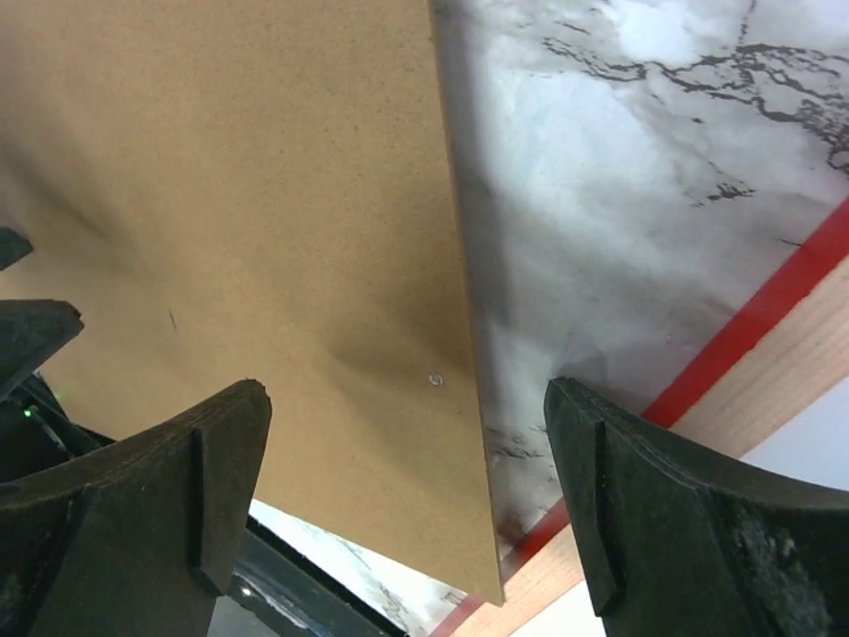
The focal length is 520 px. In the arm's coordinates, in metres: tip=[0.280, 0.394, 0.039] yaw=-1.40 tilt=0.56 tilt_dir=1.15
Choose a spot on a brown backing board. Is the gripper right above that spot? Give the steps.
Brown backing board: at (226, 175)
Going straight down, the gripper lands at: (426, 366)
Error right in the image ≈ -0.068 m
Error up in the image ≈ 0.049 m
Image right, in the arm's axes = (cos(yaw), sin(yaw)) = (cos(-1.40), sin(-1.40)) = (0.170, -0.985)
Image up, in the arm's axes = (-sin(yaw), cos(yaw)) = (0.985, 0.170)
Move = error right × image right + error up × image up = -0.068 × (0.170, -0.985) + 0.049 × (0.985, 0.170) = (0.037, 0.075) m
Goal = tip + move = (0.280, 0.394) + (0.037, 0.075) = (0.317, 0.469) m
Distance to move = √(0.037² + 0.075²) = 0.084 m
Lined up (within 0.02 m)? 0.084 ≥ 0.02, so no
